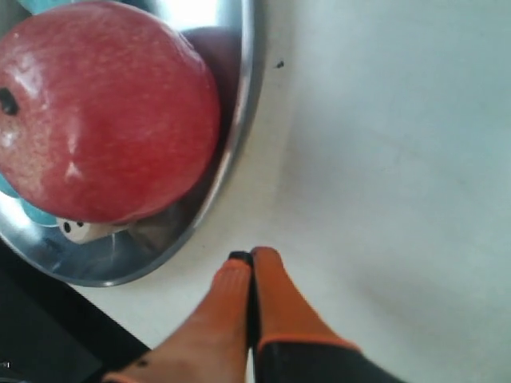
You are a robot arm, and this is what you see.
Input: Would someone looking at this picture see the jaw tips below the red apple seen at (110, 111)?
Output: yes
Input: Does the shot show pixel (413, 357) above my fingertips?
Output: no
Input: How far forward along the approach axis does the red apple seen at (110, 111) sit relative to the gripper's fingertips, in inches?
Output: 0.4in
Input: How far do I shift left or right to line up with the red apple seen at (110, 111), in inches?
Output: 1.6in to the left
